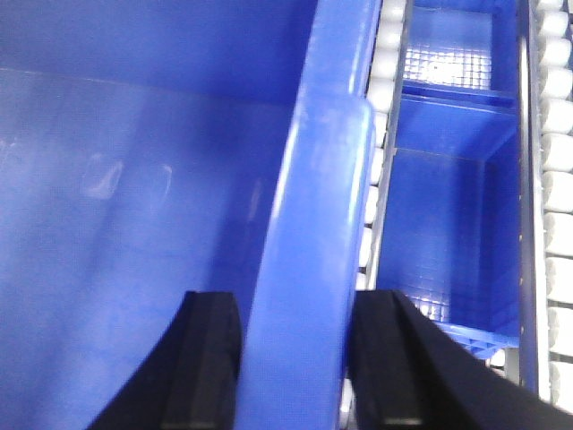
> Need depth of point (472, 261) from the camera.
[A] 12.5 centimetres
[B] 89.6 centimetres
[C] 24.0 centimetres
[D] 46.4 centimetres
B
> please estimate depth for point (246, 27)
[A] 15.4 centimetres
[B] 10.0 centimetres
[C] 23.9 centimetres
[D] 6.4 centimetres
C
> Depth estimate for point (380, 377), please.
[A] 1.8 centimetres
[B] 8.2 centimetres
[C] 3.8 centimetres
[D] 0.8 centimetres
B
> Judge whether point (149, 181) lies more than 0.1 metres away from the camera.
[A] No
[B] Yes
B
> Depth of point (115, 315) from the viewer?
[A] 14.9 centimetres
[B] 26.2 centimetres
B
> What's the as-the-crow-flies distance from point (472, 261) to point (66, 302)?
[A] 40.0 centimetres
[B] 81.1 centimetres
B
